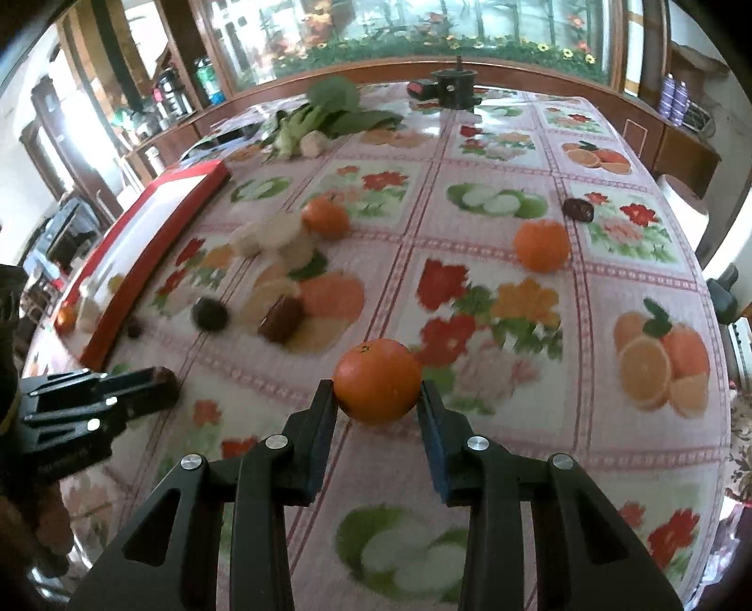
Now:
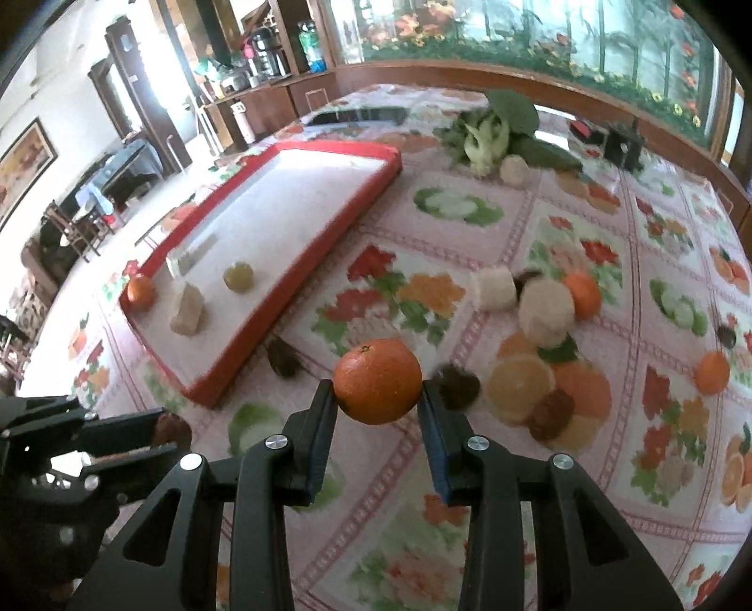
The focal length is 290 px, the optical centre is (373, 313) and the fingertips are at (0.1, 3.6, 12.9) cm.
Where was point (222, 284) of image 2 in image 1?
[108, 294]
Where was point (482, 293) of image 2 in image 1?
[235, 244]
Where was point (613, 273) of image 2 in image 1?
[393, 192]
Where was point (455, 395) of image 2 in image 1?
[210, 320]
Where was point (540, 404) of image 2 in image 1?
[269, 312]
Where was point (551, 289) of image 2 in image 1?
[282, 221]
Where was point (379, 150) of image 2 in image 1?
[211, 166]
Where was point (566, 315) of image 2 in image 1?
[291, 235]
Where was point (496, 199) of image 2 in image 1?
[293, 171]
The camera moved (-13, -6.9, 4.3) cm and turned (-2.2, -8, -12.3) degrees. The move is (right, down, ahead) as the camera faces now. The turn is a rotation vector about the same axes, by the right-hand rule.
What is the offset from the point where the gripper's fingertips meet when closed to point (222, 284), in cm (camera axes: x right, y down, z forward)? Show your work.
Match in image 1: (108, 294)
Lens distortion: too large to triangulate
Depth by eye ≈ 23.7 cm
Right of the camera ≈ -13.8 cm
Down from the camera ≈ -2.6 cm
Offset = (right, down, depth) - fingertips = (-13.8, -2.6, 23.7) - (0.1, 3.6, 12.9) = (-13.9, -6.2, 10.8) cm
Between the fingers? no
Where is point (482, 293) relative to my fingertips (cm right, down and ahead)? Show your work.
Match in image 1: (235, 244)
Lens distortion: too large to triangulate
Depth by eye ≈ 16.7 cm
Right of the camera ≈ 6.6 cm
Down from the camera ≈ -1.2 cm
Offset = (right, down, depth) - fingertips = (6.6, -1.2, 16.7) - (0.1, 3.6, 12.9) = (6.5, -4.8, 3.8) cm
Between the fingers? no
